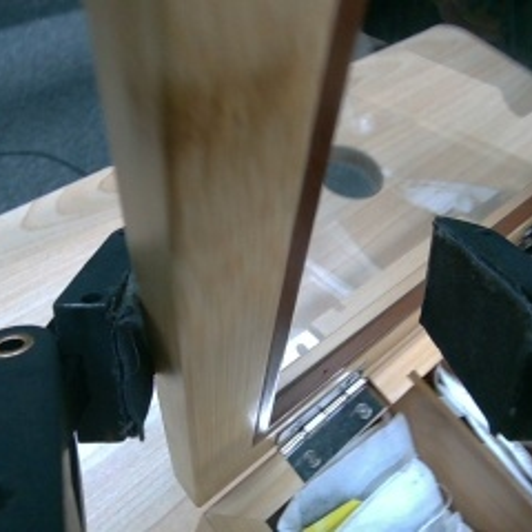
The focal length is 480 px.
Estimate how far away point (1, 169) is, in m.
1.12
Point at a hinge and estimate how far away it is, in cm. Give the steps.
Location: (349, 406)
Opposite edges: (314, 407), (347, 443)
Size in pixels = sqrt((347 - 314)**2 + (443 - 407)**2) = 49 px
Actual size ~ 1.5 cm
Distance from the camera = focal length * actual size / size in pixels = 480 * 1.5 / 49 = 14.7 cm
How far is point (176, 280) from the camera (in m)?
0.07
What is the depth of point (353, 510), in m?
0.16
